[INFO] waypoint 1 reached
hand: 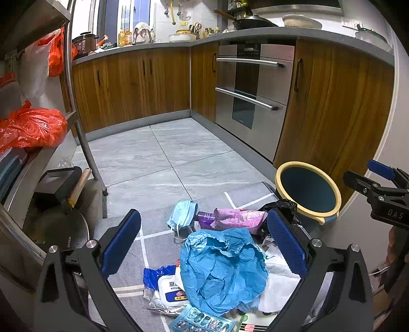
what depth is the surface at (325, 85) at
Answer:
roughly 38.4 cm
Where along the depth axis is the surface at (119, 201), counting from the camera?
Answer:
roughly 69.5 cm
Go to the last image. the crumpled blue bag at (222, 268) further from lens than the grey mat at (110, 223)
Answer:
no
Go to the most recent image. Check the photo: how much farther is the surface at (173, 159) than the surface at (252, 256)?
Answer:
roughly 75.7 cm
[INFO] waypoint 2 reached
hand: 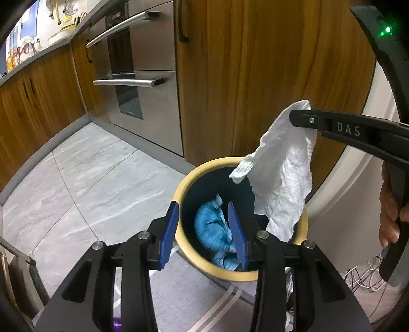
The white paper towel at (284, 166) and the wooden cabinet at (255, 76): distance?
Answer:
roughly 19.9 cm
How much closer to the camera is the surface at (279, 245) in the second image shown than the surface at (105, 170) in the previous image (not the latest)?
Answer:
81.9 cm
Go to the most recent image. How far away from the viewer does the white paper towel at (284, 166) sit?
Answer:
roughly 18.1 cm
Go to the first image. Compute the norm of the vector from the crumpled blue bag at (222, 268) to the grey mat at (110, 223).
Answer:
roughly 30.8 cm
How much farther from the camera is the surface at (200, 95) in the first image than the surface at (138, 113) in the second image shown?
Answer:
70.1 cm
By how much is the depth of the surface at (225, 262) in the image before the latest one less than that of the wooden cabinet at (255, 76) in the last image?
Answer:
4.3 cm
